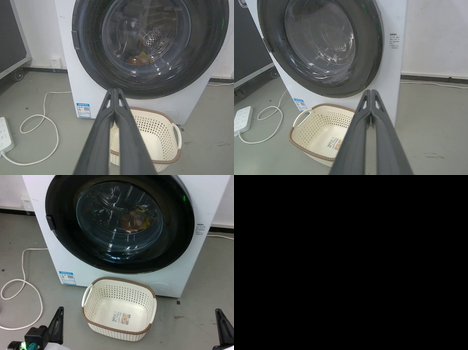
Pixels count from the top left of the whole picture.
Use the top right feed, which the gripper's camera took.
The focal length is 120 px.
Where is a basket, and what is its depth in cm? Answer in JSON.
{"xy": [327, 105], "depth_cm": 63.1}
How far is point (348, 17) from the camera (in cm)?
35.4
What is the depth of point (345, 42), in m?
0.46
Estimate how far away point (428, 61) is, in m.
0.91
